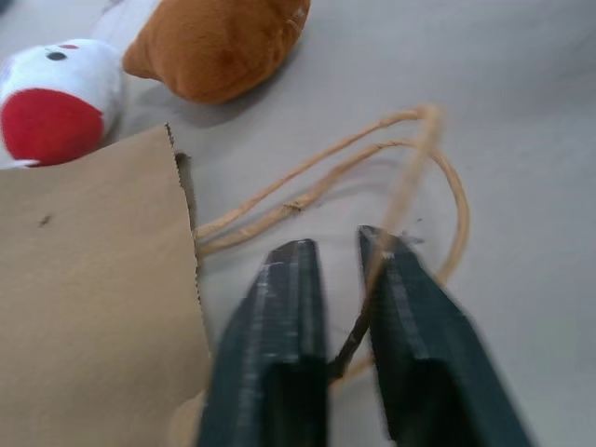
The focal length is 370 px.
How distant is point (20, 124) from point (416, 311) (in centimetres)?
23.0

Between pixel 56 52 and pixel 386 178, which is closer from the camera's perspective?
pixel 386 178

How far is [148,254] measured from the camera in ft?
0.494

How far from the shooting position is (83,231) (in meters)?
0.173

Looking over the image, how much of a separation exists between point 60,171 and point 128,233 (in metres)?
0.080

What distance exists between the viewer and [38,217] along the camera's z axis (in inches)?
7.47

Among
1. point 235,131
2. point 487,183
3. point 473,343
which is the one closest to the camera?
point 473,343

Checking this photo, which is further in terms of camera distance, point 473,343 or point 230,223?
point 230,223

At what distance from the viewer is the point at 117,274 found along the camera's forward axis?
0.149m

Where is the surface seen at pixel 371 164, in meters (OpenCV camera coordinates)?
(0.029, -0.024, 0.148)

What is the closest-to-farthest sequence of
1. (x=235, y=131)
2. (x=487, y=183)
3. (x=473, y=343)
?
(x=473, y=343)
(x=487, y=183)
(x=235, y=131)

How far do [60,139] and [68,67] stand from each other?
0.046 m

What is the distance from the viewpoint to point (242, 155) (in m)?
0.176

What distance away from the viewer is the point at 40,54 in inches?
8.54

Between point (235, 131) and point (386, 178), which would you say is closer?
point (386, 178)

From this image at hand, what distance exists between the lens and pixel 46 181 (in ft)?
0.663

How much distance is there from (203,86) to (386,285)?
159 millimetres

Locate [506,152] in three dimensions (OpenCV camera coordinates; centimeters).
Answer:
(7.6, -2.6, 13.3)

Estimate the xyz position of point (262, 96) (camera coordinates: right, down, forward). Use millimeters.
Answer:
(-20, -68, 198)

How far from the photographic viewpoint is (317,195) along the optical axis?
149 millimetres

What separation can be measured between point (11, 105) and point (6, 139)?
18 mm

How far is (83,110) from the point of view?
213 millimetres

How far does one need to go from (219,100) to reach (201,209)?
6.9 cm
